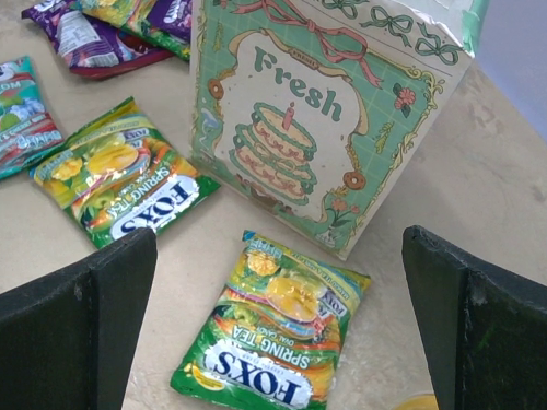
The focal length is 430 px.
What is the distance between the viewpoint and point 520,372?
7.7 cm

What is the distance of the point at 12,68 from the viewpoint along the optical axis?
491mm

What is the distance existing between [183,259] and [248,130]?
14.7 centimetres

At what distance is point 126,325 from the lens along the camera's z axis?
0.404 feet

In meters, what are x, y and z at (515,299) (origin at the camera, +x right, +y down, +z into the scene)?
(0.047, 0.018, 0.082)

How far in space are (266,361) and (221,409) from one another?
0.190 ft

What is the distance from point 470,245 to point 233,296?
0.903 ft

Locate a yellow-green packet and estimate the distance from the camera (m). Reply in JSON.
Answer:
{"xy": [275, 342], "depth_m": 0.382}

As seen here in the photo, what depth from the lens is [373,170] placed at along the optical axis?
1.100 ft

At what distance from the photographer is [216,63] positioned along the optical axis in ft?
1.202

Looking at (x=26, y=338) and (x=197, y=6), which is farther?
(x=197, y=6)

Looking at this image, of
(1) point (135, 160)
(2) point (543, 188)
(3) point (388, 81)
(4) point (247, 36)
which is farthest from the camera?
(2) point (543, 188)

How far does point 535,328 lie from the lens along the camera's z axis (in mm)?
72

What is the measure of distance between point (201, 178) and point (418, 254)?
34.7cm

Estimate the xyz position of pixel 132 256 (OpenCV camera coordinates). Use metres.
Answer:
(-0.042, 0.015, 0.129)

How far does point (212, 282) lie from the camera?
1.403ft

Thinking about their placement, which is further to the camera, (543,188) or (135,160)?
(543,188)

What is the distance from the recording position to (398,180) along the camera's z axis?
1.665 ft
